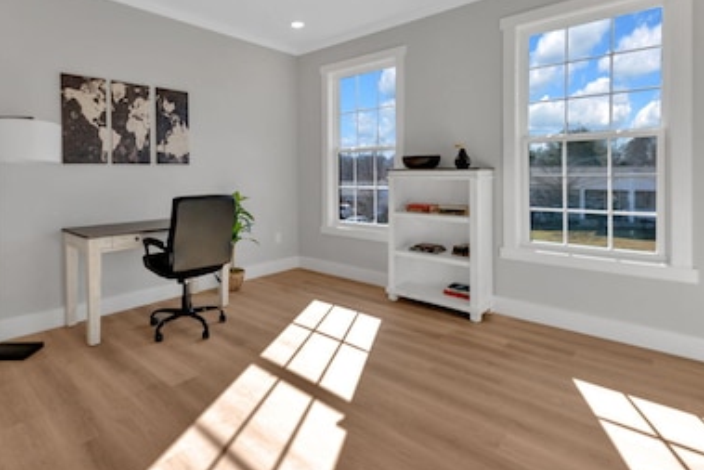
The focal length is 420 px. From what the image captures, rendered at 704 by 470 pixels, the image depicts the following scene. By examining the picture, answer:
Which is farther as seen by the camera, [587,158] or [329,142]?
[329,142]

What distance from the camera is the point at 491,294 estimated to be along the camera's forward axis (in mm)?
3740

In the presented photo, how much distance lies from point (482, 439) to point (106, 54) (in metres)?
3.57

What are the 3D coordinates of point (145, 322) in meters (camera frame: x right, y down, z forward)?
(-1.65, 0.66, 3.19)

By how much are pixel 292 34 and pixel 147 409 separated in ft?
12.3

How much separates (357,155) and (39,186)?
120 inches

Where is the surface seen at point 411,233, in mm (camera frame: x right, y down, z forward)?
(506, -62, 4130)

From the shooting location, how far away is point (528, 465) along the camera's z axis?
1.98 meters

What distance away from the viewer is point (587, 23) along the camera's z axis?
3.13 meters

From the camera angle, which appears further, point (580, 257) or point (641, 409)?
point (580, 257)

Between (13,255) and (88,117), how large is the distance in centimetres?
114

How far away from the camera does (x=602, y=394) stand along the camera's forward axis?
2.57 m

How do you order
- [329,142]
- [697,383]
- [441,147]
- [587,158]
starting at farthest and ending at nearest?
1. [329,142]
2. [441,147]
3. [587,158]
4. [697,383]

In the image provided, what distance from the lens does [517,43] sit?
3.35m

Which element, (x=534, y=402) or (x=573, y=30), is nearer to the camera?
(x=534, y=402)

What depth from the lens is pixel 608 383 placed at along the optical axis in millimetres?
2687

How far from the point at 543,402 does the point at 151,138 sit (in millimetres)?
3329

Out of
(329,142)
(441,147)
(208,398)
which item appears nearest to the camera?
(208,398)

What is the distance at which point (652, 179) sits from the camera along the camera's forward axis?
3.07 metres

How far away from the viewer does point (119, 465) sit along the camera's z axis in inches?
68.6

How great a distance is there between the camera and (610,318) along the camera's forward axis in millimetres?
3282

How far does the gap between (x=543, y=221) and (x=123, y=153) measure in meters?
3.43

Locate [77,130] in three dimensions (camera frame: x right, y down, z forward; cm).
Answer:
(-215, -81, 288)
